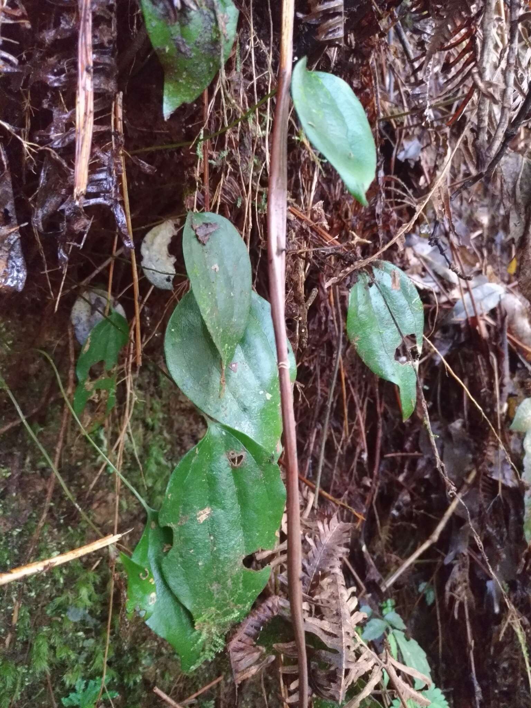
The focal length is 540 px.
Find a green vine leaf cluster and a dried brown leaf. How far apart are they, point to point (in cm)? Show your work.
Green vine leaf cluster: at (224, 461), depth: about 32.7 cm
Dried brown leaf: at (248, 639), depth: about 34.7 cm
Gap in the image plane: about 12.0 cm
Depth gap = 34.7 - 32.7 = 2.0 cm
Distance = sqrt(gap in the image plane^2 + depth gap^2) = sqrt(12.0^2 + 2.0^2) = 12.2 cm
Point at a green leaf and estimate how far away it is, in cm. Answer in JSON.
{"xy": [219, 527], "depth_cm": 32.4}
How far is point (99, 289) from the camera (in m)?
0.424
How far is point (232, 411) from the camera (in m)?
0.323
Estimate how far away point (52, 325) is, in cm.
42.4
